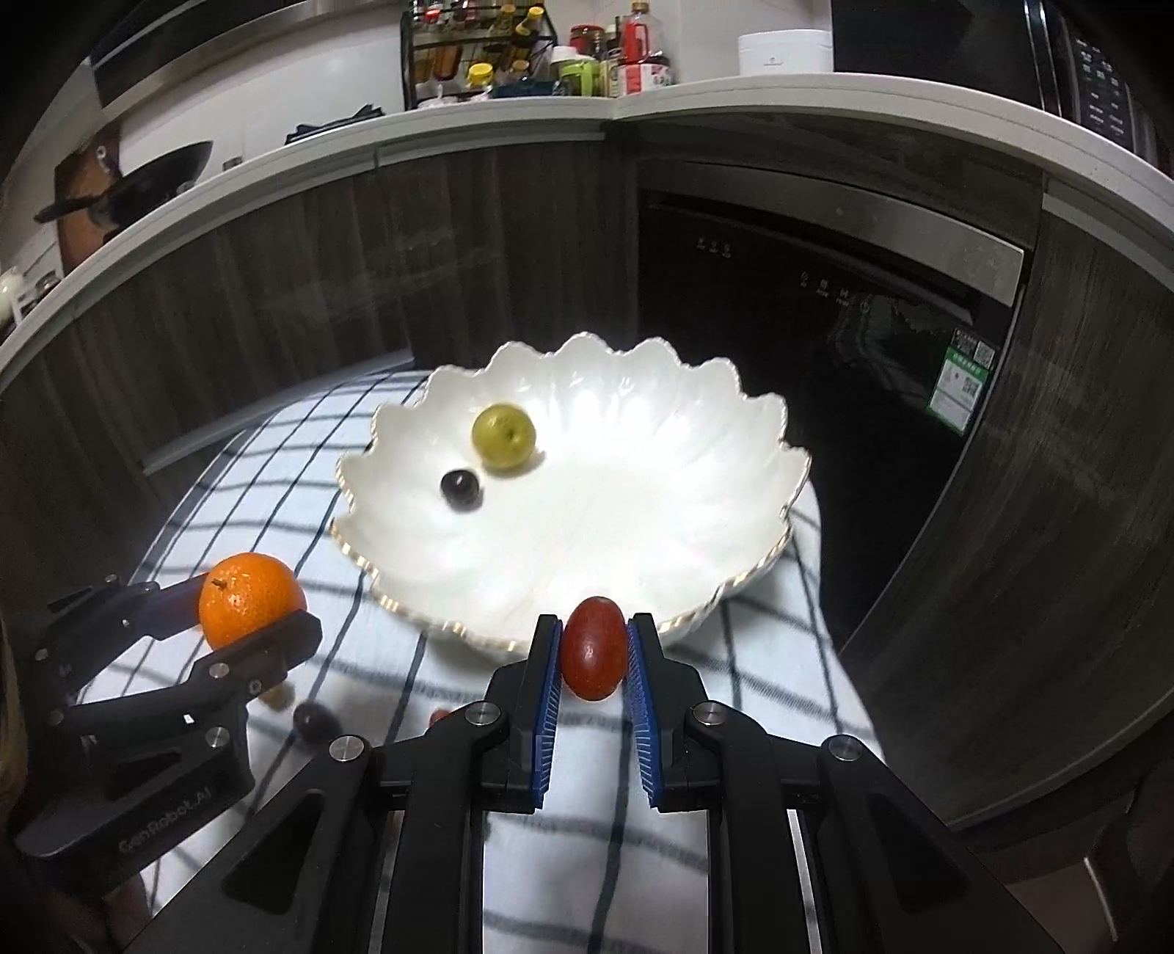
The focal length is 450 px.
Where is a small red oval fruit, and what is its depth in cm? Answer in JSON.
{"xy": [593, 648], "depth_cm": 11.2}
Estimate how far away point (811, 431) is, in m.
0.488
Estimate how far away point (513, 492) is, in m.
0.321
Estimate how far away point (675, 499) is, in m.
0.307
